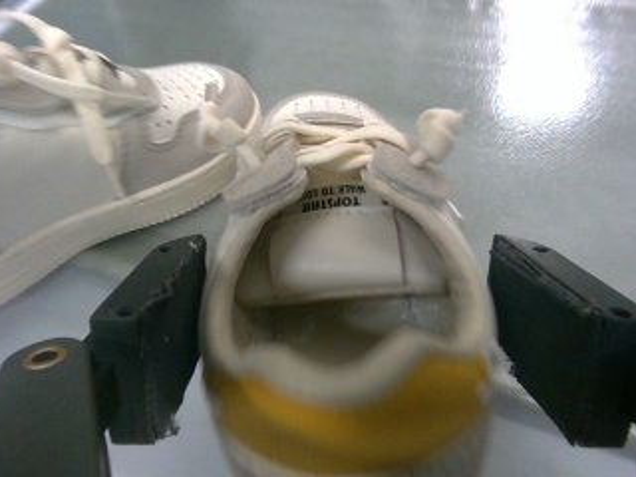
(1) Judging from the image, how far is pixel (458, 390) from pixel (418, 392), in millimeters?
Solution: 7 millimetres
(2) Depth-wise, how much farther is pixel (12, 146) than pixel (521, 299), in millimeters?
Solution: 44 millimetres
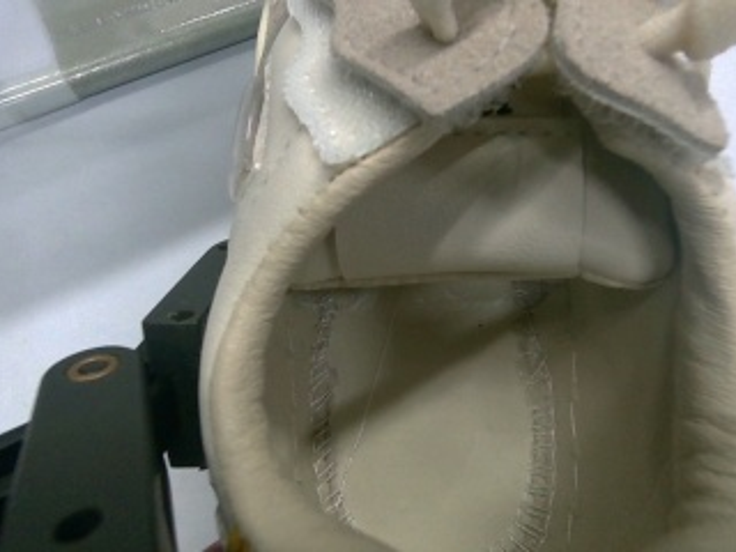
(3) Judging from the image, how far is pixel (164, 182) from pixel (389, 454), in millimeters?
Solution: 106 millimetres
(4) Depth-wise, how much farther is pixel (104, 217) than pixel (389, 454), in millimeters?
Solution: 54 millimetres
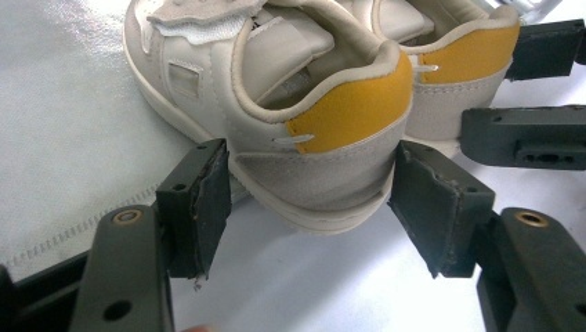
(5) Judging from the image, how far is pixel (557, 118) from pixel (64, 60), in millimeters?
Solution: 226 millimetres
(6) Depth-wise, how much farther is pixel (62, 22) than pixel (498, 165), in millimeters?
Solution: 50 millimetres
